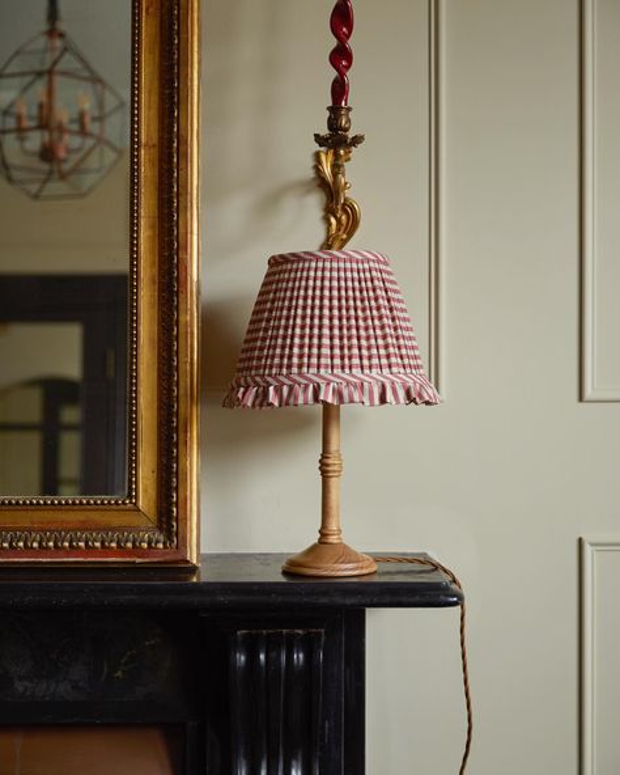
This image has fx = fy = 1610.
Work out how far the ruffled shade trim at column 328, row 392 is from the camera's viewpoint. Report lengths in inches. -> About 75 in.
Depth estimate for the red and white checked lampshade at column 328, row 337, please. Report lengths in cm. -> The red and white checked lampshade at column 328, row 337 sits about 193 cm away.
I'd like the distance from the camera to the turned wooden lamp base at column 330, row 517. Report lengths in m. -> I'd estimate 2.02 m.
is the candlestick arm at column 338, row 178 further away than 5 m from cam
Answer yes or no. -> no
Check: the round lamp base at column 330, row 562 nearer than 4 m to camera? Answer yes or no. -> yes
